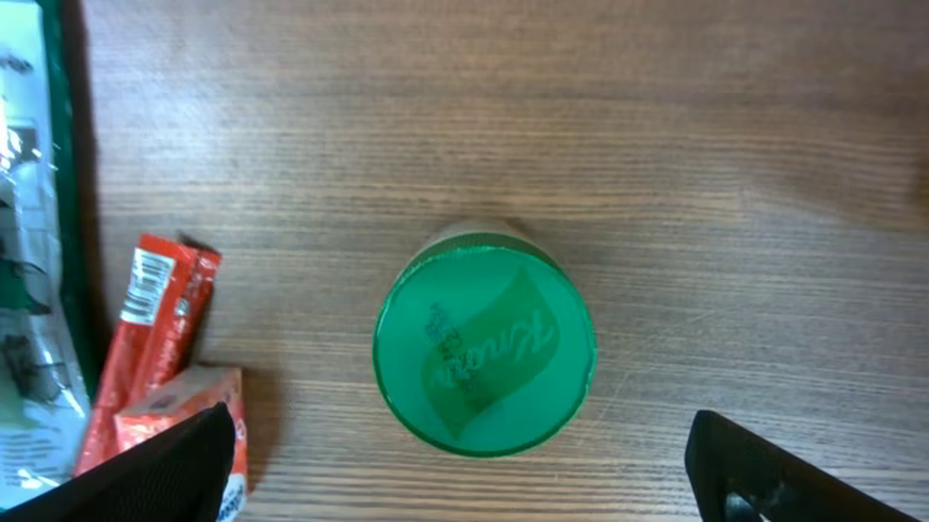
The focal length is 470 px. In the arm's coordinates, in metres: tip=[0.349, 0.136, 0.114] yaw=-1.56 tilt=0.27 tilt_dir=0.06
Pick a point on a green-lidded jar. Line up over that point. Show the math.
Green-lidded jar: at (485, 341)
Spot straight below the gripper: (461, 363)
Gap right in the picture ≈ 0.006 m
Gap up in the picture ≈ 0.007 m
Picture right, in the arm's axes = (cos(yaw), sin(yaw)) = (cos(-1.56), sin(-1.56)) = (0.011, -1.000)
Picture up, in the arm's axes = (-sin(yaw), cos(yaw)) = (1.000, 0.011)
Move = gap right · picture right + gap up · picture up = 0.006 · (0.011, -1.000) + 0.007 · (1.000, 0.011) = (0.007, -0.006) m
New position = tip + move = (0.349, 0.136) + (0.007, -0.006) = (0.356, 0.130) m
Length of the move = √(0.007² + (-0.006)²) = 0.009 m
Lined up before moving (within 0.02 m)? 0.009 < 0.02, so yes
